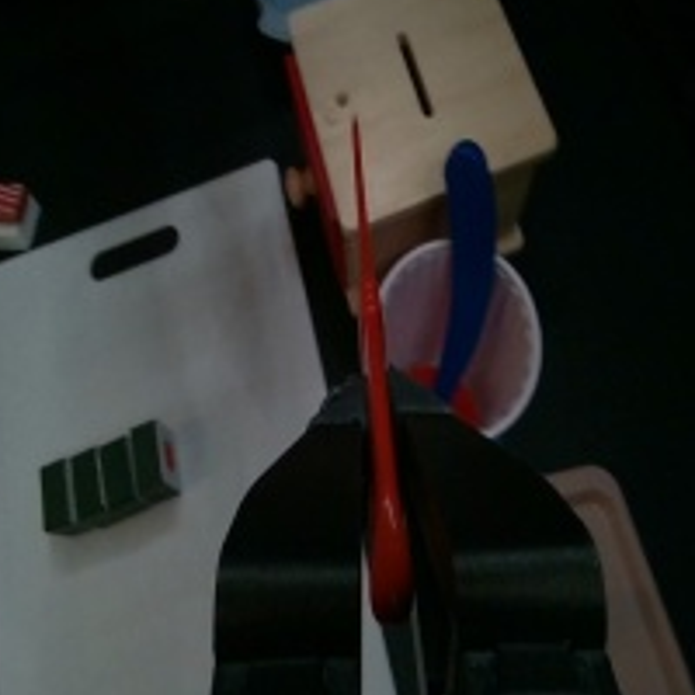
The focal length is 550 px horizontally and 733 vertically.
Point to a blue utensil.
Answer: (470, 220)
